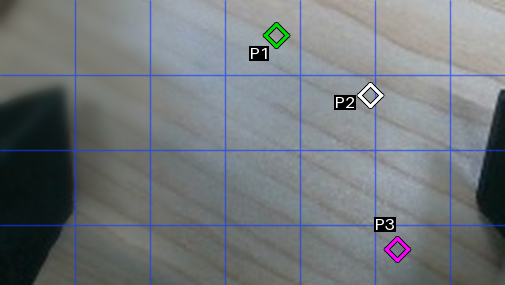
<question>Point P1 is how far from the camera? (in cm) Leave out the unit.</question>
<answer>11.9</answer>
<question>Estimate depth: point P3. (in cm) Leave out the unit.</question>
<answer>10.1</answer>
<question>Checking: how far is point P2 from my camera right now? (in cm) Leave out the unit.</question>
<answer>11.4</answer>
